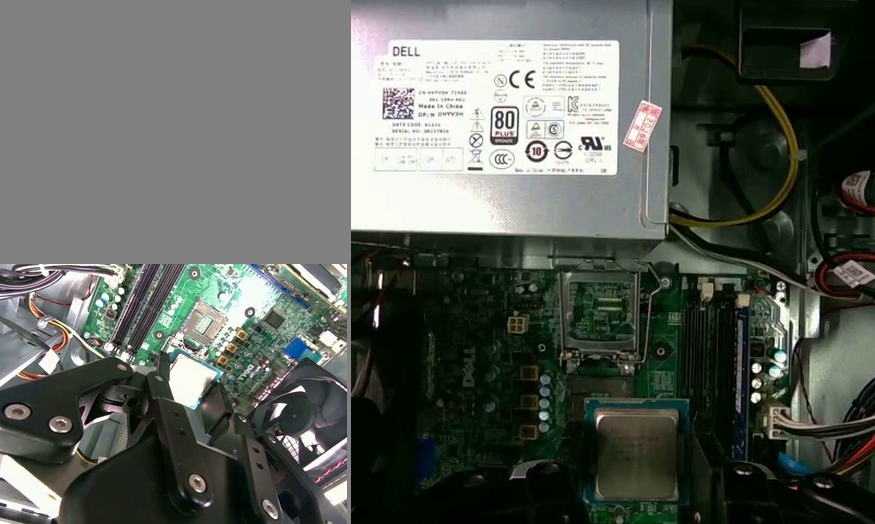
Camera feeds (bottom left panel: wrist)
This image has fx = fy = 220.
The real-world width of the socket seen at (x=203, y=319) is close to 1.5 in.
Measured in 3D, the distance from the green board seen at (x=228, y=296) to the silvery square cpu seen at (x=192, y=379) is 5.1 in.
